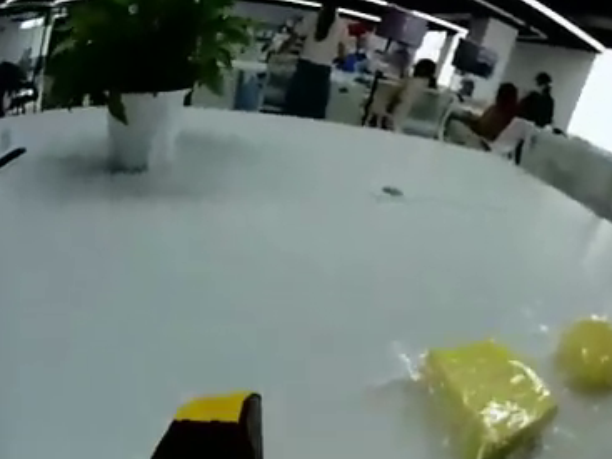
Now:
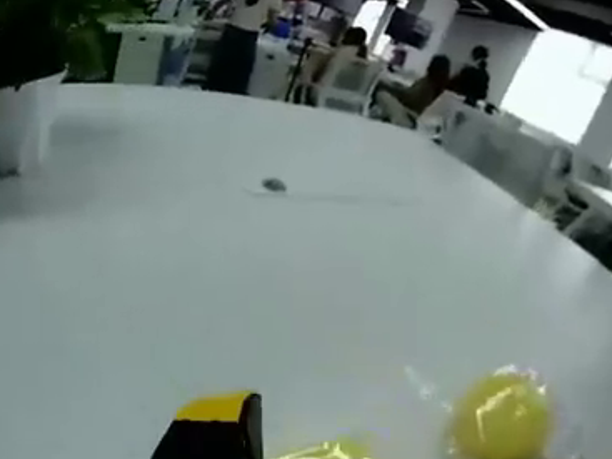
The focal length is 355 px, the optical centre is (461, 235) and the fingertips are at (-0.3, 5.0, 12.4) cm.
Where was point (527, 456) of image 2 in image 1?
out of view
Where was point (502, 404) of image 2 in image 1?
[598, 334]
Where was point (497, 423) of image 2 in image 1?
[595, 345]
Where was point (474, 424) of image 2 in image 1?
[579, 351]
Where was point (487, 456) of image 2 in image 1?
[588, 375]
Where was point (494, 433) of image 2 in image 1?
[594, 358]
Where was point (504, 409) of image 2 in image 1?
[599, 338]
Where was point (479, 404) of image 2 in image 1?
[581, 338]
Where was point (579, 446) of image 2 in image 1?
out of view
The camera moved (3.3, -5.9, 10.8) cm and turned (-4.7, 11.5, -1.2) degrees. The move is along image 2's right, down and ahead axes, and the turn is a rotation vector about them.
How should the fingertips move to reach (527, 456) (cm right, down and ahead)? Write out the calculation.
Match in image 1: out of view, so can't triangulate
Estimated depth ≈ 22.7 cm
Right of the camera ≈ 5.0 cm
Down from the camera ≈ 16.7 cm
Offset = (right, down, depth) - fingertips = (5.0, 16.7, 22.7) - (-0.3, 5.0, 12.4) = (5.3, 11.7, 10.3) cm
Between the fingers? no
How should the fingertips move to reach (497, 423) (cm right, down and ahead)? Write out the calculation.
Match in image 1: (595, 345)
Lens distortion: too large to triangulate
Estimated depth ≈ 23.4 cm
Right of the camera ≈ 2.7 cm
Down from the camera ≈ 13.8 cm
Offset = (right, down, depth) - fingertips = (2.7, 13.8, 23.4) - (-0.3, 5.0, 12.4) = (3.0, 8.8, 11.0) cm
Between the fingers? no
